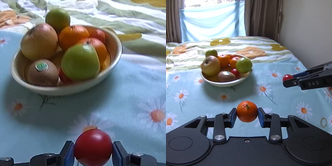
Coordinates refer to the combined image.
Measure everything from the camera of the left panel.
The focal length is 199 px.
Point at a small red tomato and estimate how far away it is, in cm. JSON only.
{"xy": [93, 152], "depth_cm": 13.2}
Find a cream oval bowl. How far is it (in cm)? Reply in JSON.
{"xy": [112, 63], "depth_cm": 30.4}
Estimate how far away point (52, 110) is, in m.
0.298
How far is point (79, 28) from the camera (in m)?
0.359
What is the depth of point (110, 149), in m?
0.136
